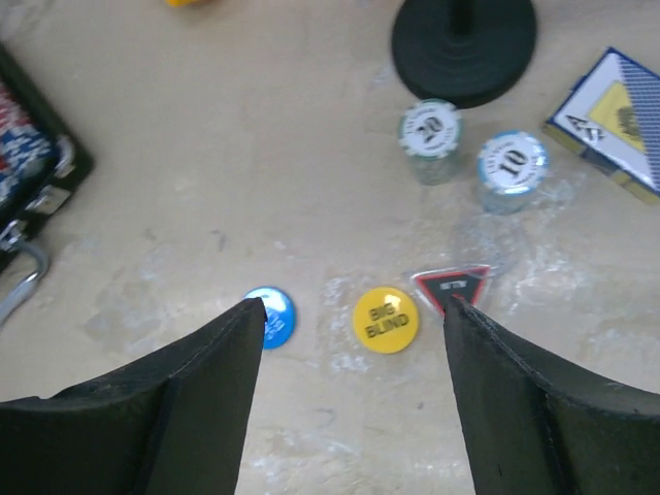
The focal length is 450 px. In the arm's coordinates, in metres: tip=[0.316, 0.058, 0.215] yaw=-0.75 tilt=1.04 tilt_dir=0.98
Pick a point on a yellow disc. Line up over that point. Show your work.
Yellow disc: at (384, 314)
Going straight down, the gripper lands at: (420, 341)
Offset right in the picture ≈ -0.027 m
Offset up in the picture ≈ 0.020 m
Picture right, in the arm's axes = (cos(yaw), sin(yaw)) = (cos(-0.75), sin(-0.75)) = (0.732, -0.682)
Picture up, in the arm's axes = (-sin(yaw), cos(yaw)) = (0.682, 0.732)
Move = offset right * picture right + offset up * picture up = -0.027 * (0.732, -0.682) + 0.020 * (0.682, 0.732) = (-0.006, 0.033) m
Goal = tip + move = (0.316, 0.058) + (-0.006, 0.033) = (0.310, 0.091) m
Length of the move = sqrt((-0.006)^2 + 0.033^2) = 0.034 m
Lined up already (within 0.02 m)? 0.034 >= 0.02, so no
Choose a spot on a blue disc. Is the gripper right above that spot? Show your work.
Blue disc: at (277, 303)
Going straight down, the gripper lands at: (420, 341)
Offset right in the picture ≈ -0.112 m
Offset up in the picture ≈ 0.029 m
Picture right, in the arm's axes = (cos(yaw), sin(yaw)) = (cos(-0.75), sin(-0.75)) = (0.732, -0.682)
Picture up, in the arm's axes = (-sin(yaw), cos(yaw)) = (0.682, 0.732)
Move = offset right * picture right + offset up * picture up = -0.112 * (0.732, -0.682) + 0.029 * (0.682, 0.732) = (-0.062, 0.098) m
Goal = tip + move = (0.316, 0.058) + (-0.062, 0.098) = (0.254, 0.156) m
Length of the move = sqrt((-0.062)^2 + 0.098^2) = 0.116 m
Lined up (within 0.02 m)? 0.116 >= 0.02, so no
